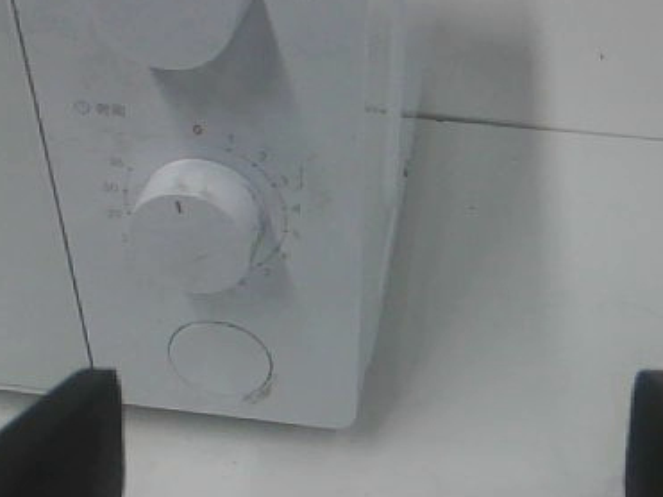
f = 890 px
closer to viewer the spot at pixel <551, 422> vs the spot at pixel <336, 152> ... The spot at pixel <336, 152>
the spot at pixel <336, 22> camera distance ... 222 mm
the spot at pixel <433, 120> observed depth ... 514 mm
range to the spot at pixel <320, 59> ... 229 mm
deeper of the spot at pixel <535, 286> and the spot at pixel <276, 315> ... The spot at pixel <535, 286>
